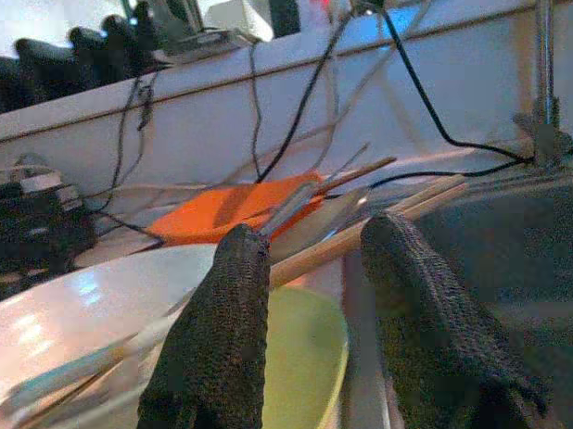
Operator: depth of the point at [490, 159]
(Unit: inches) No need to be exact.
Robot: 20 inches
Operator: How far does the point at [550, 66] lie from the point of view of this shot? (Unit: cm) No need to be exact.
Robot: 42 centimeters
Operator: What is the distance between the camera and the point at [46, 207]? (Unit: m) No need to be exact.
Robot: 0.54 meters
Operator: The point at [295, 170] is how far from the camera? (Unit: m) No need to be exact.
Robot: 0.55 meters
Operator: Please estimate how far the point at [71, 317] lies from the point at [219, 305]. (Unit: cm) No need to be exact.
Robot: 20 centimeters
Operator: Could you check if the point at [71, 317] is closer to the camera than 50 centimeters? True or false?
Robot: True
